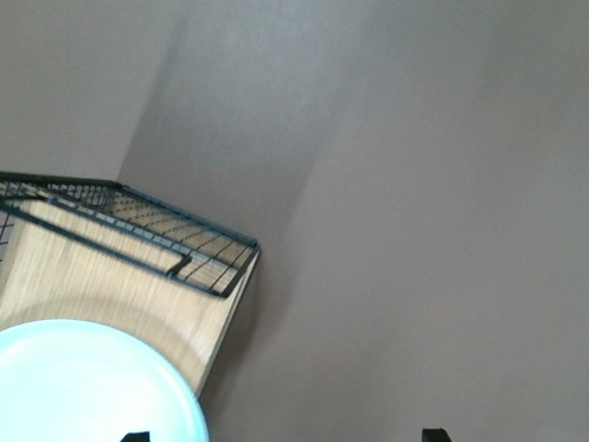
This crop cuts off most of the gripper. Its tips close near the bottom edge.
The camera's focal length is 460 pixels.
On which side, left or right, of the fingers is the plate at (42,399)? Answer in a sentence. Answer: Relative to my fingers, the plate at (42,399) is on my left.
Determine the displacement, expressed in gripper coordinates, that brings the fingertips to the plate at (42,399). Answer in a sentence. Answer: Measured from the fingertips in gripper coordinates, the plate at (42,399) lies 17.4 centimeters left, 4.4 centimeters down and 14.2 centimeters forward.
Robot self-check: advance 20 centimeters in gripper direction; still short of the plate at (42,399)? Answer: no
